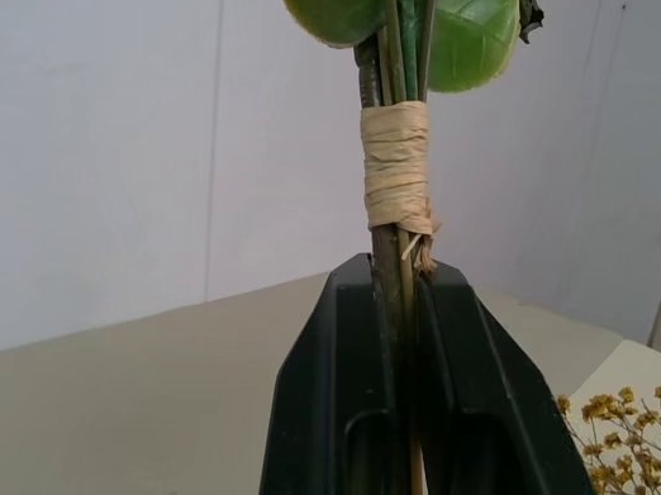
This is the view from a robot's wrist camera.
(1) Going by depth from the camera, is the stem @ (395, 55) the nearer one relative to the spot at (115, 215)?
Solution: yes
(2) How far away from the viewer does the spot at (127, 42) sit?
Solution: Estimated at 0.48 metres.
(3) please estimate depth for the spot at (251, 74)
Solution: Roughly 0.59 metres.
(4) Between the spot at (115, 215) and the stem @ (395, 55), what's the distance?
Solution: I'd say 0.49 metres.
(5) Not the pixel distance, the real one: how far is the spot at (127, 42) from the spot at (408, 300)?
Solution: Roughly 0.49 metres.
(6) The spot at (461, 80) is how far from the camera?
Solution: It's about 0.10 metres away.
(7) nearer the camera? the spot at (72, 56) or the spot at (239, 296)
Solution: The spot at (72, 56) is nearer the lens.
